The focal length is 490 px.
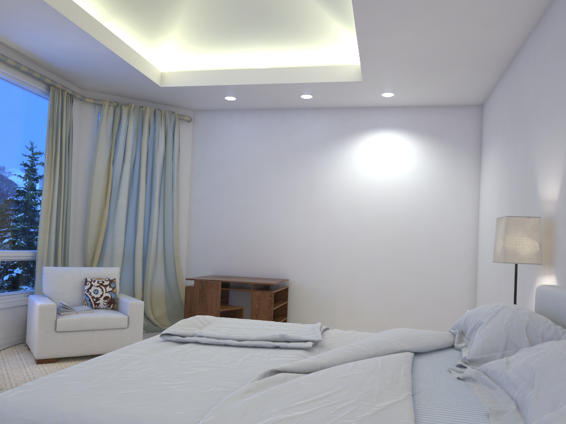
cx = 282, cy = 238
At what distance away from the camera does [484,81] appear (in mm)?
4356

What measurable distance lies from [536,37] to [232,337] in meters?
2.82

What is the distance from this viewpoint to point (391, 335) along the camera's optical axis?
2176mm

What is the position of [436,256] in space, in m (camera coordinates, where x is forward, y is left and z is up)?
(5.10, -1.60, -0.19)

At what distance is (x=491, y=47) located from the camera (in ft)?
12.0

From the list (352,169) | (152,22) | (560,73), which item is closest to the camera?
(560,73)

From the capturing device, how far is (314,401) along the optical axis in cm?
129

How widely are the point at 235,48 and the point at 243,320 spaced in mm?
3015

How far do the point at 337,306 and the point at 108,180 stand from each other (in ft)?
9.08

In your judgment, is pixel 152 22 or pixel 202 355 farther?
pixel 152 22

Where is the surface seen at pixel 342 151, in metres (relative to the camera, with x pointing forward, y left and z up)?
(5.34, -0.65, 0.95)

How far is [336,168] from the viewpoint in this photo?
210 inches

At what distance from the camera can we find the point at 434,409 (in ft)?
4.58

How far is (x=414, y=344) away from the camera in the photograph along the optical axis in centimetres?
211

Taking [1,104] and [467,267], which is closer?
[1,104]

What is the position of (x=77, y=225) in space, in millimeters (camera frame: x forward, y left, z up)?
(5056, 2121, 132)

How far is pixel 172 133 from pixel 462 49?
314 cm

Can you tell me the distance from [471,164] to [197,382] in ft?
14.3

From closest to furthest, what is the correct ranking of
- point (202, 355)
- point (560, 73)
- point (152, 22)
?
1. point (202, 355)
2. point (560, 73)
3. point (152, 22)

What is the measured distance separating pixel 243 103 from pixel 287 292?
2.13 meters

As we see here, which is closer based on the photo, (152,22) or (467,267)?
(152,22)

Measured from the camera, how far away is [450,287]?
200 inches

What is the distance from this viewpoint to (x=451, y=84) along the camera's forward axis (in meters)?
4.48
